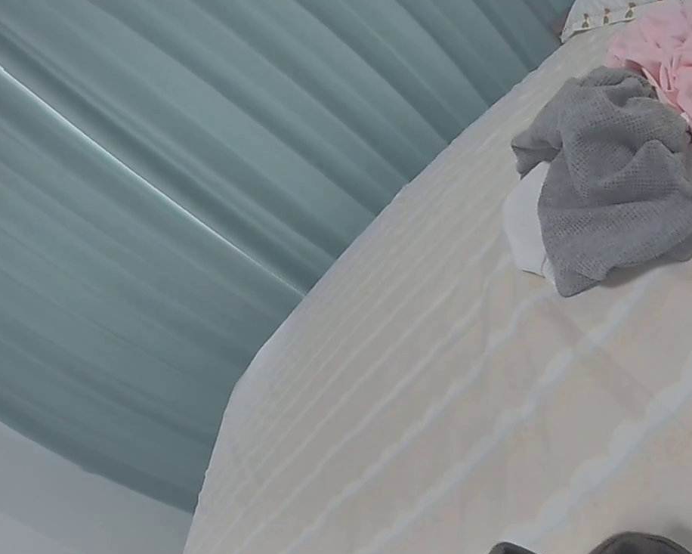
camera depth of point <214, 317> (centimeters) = 170
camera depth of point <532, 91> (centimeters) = 80
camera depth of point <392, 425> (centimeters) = 36
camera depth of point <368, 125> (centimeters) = 138
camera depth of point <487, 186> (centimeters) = 58
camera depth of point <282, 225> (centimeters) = 152
